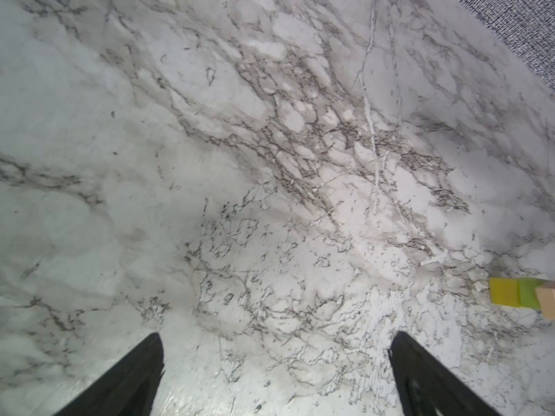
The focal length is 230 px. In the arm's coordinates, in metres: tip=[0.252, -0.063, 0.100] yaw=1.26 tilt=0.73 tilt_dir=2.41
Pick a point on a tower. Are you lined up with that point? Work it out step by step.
Tower: pixel (545, 299)
Where the gripper would land if it went straight down: (231, 306)
Error right in the image ≈ 0.310 m
Error up in the image ≈ -0.003 m
Image right, in the arm's axes = (cos(yaw), sin(yaw)) = (cos(1.26), sin(1.26)) = (0.306, 0.952)
Image up, in the arm's axes = (-sin(yaw), cos(yaw)) = (-0.952, 0.306)
Move = error right × image right + error up × image up = 0.310 × (0.306, 0.952) + (-0.003) × (-0.952, 0.306) = (0.098, 0.294) m
New position = tip + move = (0.252, -0.063) + (0.098, 0.294) = (0.350, 0.231) m
Length of the move = √(0.098² + 0.294²) = 0.310 m
Lined up (within 0.02 m)? 0.310 ≥ 0.02, so no
